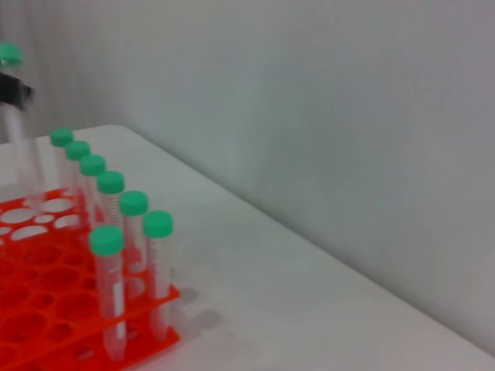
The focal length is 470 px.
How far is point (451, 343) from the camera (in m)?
0.428
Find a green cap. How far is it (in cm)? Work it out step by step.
Pixel: (105, 239)
Endpoints: (90, 240), (123, 240)
Size in the image = 123 - 90 = 33 px
Real size: about 2.1 cm
Distance = focal length * real size / size in the image = 470 * 2.1 / 33 = 29.9 cm
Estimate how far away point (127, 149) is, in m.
0.747
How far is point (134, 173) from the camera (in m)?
0.677
